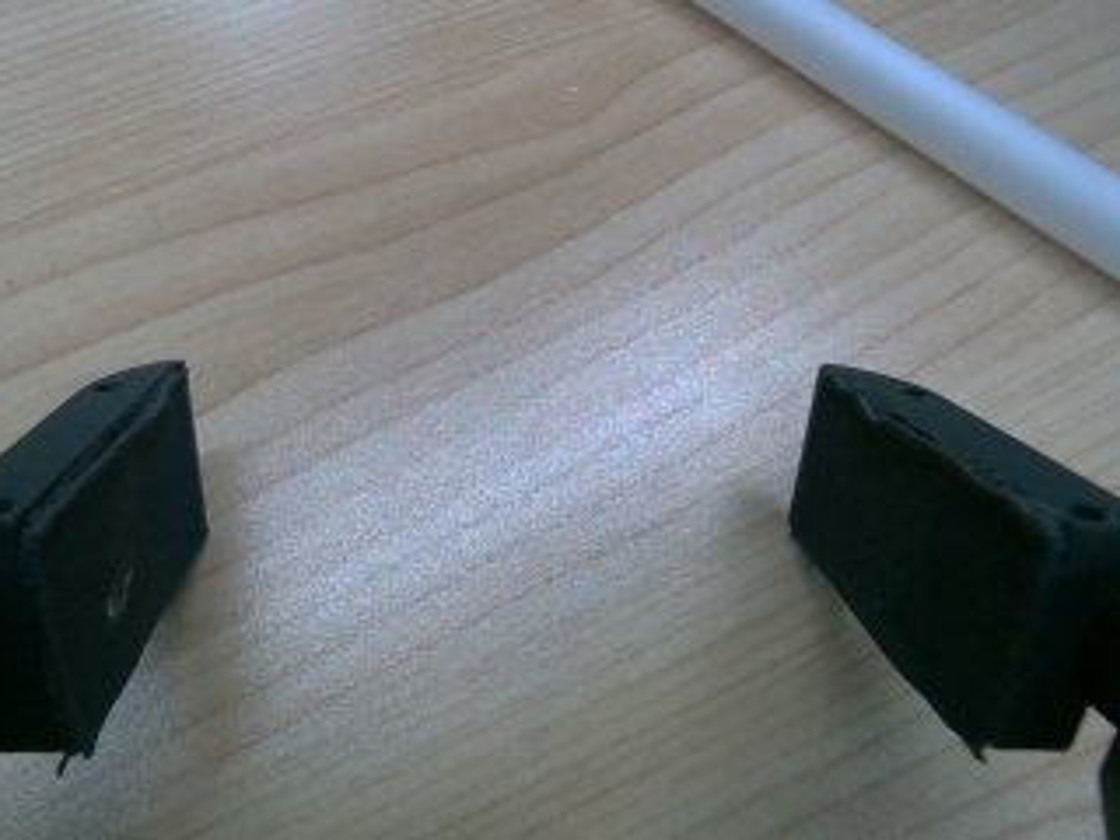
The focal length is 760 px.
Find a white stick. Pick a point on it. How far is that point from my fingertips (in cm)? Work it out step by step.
Where the fingertips would meet: at (518, 433), depth ~ 11.2 cm
White stick: at (1041, 180), depth ~ 12.2 cm
Forward = object depth - fingertip depth = 12.2 - 11.2 = 1.0 cm
Right of the fingertips ~ 8.6 cm
Down from the fingertips ~ -4.1 cm
Distance = sqrt(forward**2 + right**2 + down**2) = sqrt(1.0**2 + 8.6**2 + (-4.1)**2) = 9.6 cm
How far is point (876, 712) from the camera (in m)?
0.095
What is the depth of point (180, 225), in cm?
12.4
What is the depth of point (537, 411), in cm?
11.1
